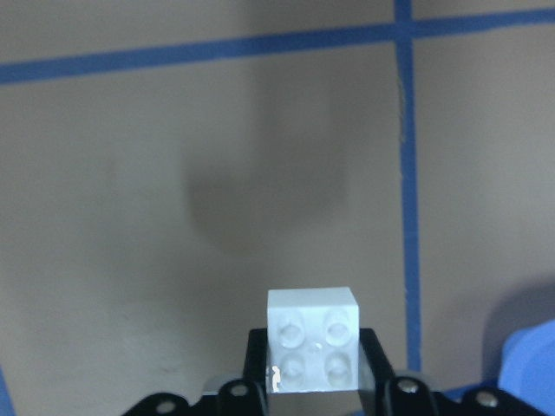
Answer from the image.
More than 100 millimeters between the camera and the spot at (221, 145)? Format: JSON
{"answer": true}

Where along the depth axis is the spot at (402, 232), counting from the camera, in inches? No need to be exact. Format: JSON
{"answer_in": 10}

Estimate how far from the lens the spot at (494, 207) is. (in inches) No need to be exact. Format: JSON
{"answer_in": 10}

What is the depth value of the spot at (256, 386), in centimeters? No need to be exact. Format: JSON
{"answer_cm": 12}

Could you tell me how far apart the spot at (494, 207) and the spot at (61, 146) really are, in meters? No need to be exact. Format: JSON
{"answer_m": 0.25}

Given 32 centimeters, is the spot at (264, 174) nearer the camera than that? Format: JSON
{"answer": true}

